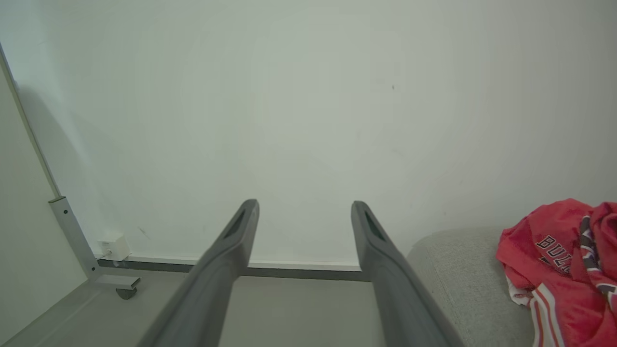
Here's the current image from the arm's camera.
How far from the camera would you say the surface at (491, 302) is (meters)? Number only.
0.273
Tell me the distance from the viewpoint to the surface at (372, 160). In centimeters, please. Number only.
62.2
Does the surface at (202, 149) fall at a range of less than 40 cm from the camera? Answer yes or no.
No
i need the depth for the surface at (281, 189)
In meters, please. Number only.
0.703
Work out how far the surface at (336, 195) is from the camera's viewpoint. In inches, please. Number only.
26.8
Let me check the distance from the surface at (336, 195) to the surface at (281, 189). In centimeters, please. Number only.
16.3
